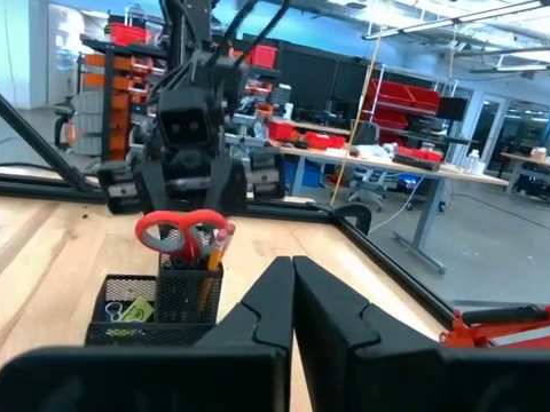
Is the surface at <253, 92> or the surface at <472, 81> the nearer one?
the surface at <253, 92>
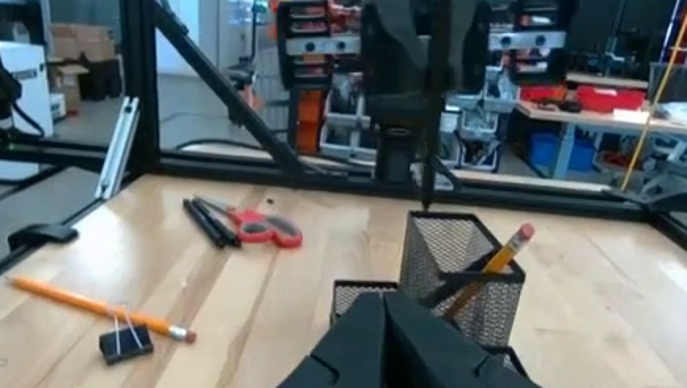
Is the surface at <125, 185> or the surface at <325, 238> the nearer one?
the surface at <325, 238>
